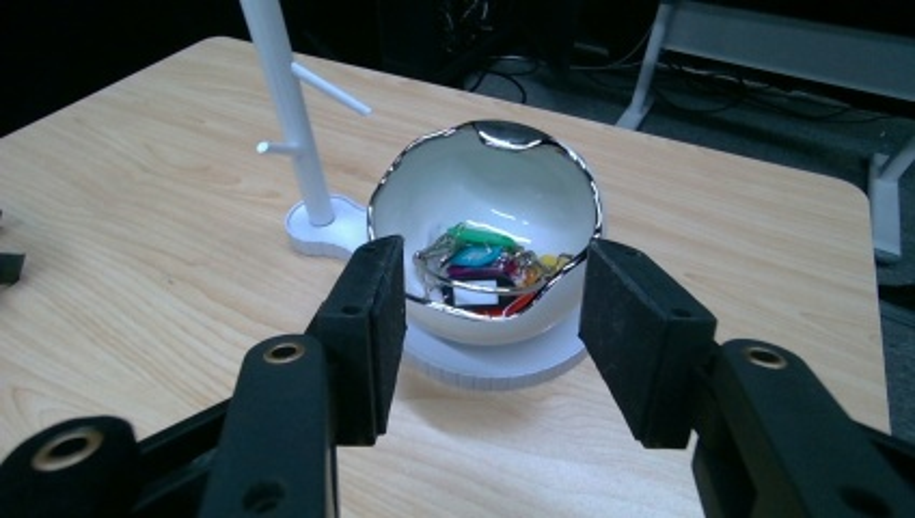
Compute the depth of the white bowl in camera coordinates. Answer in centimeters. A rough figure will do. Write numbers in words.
Thirty centimetres.
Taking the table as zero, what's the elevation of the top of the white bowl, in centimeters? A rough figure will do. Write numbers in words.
Twelve centimetres.
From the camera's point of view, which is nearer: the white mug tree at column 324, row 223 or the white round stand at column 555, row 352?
The white round stand.
